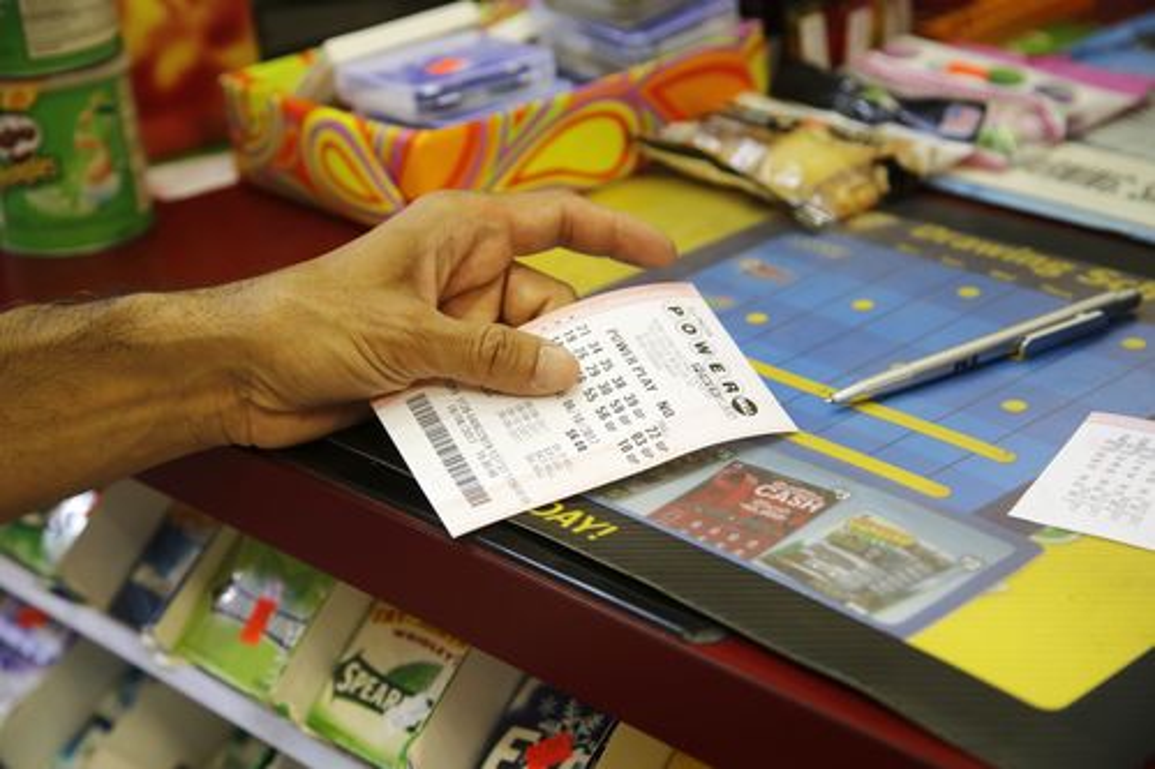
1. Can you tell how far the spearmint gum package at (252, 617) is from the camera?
95 cm
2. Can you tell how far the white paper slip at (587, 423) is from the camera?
81 cm
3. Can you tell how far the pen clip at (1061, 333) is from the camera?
88 cm
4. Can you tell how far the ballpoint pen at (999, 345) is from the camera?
87 cm
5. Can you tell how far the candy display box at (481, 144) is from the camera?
97 cm
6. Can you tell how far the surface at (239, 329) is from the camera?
84 cm
